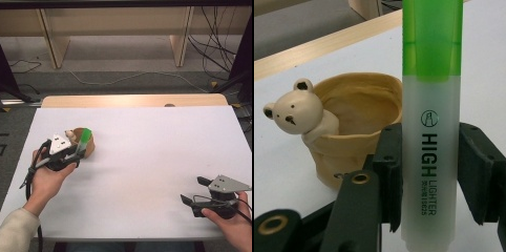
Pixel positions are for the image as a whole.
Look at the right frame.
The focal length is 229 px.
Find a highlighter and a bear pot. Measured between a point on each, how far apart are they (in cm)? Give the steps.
Highlighter: pixel (430, 105), depth ~ 8.3 cm
Bear pot: pixel (355, 123), depth ~ 20.6 cm
Gap across the image ~ 5.7 cm
Depth gap = 20.6 - 8.3 = 12.3 cm
Straight-line distance = sqrt(gap across the image**2 + depth gap**2) = sqrt(5.7**2 + 12.3**2) = 13.6 cm
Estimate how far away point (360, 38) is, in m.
0.407
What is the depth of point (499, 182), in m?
0.074
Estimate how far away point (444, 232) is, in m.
0.095
